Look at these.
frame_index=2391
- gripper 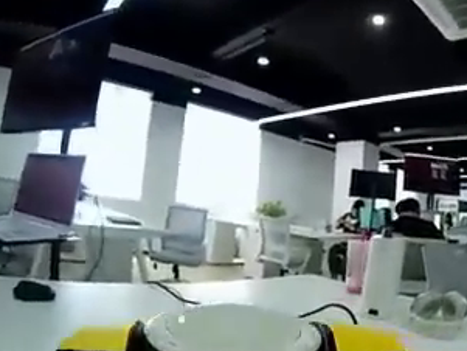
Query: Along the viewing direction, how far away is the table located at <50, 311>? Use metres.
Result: 0.54 m.
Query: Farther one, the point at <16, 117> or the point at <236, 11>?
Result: The point at <236, 11>.
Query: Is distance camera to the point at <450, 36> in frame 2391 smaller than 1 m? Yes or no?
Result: No.
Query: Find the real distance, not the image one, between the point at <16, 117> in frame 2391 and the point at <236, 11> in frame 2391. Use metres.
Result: 2.74 m.
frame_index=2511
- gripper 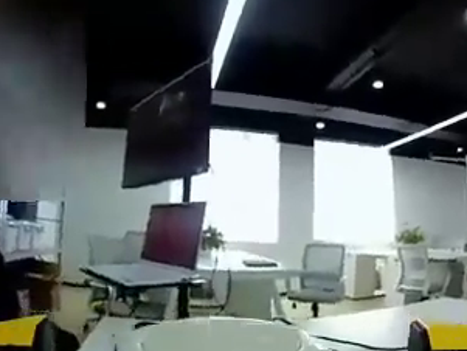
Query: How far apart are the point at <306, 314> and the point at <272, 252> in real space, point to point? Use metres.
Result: 1.77 m.
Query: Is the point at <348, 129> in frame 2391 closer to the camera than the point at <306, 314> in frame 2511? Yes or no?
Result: No.
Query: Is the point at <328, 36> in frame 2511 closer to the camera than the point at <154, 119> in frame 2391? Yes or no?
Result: Yes.
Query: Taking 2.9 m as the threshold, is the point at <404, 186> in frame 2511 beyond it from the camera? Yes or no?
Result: Yes.
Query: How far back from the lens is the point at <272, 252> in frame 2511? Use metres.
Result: 4.88 m.
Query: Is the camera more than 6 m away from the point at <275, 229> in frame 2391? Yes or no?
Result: No.
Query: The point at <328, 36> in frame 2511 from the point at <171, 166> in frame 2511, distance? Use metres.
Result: 2.73 m.
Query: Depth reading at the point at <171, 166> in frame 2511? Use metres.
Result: 1.04 m.
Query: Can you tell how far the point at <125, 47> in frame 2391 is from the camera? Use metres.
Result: 3.79 m.
